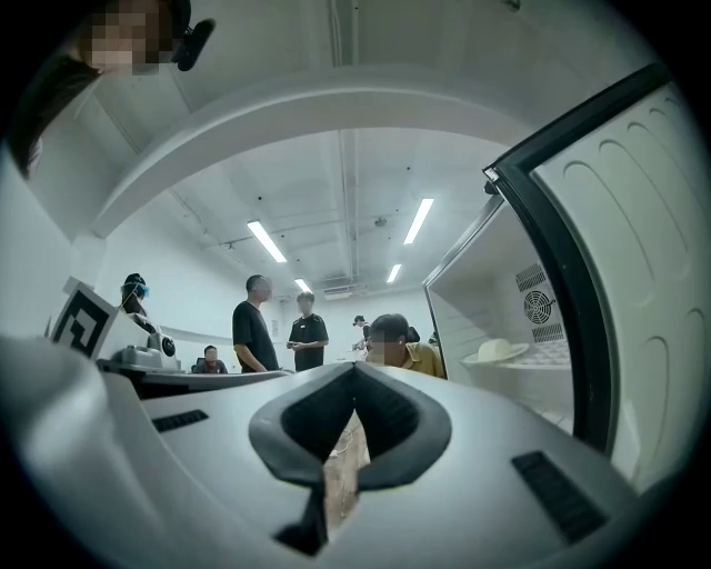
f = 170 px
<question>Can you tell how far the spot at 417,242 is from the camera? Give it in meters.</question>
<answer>Its depth is about 3.692 meters.</answer>
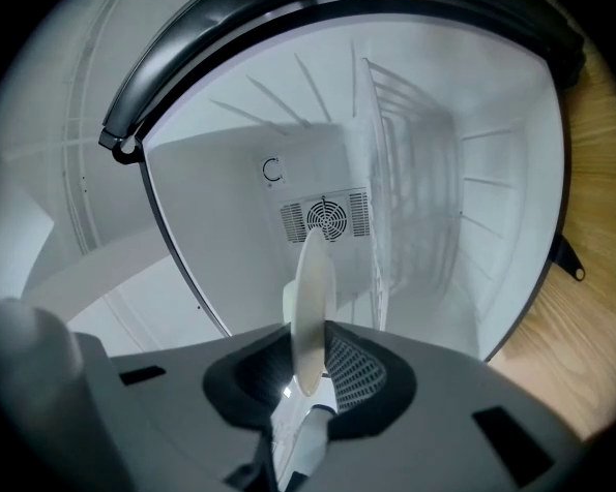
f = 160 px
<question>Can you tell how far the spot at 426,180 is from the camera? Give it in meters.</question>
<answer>Its depth is about 0.219 meters.</answer>
